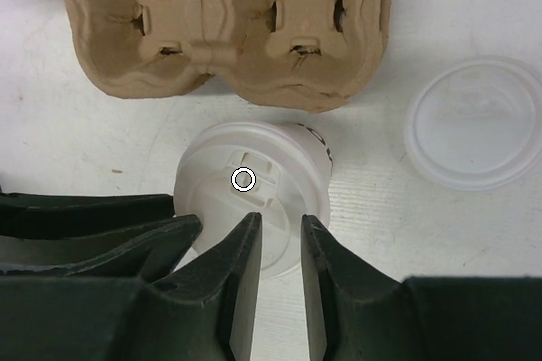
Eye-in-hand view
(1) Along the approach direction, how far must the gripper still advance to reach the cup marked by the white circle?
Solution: It's 31 mm.
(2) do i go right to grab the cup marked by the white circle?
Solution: Nope
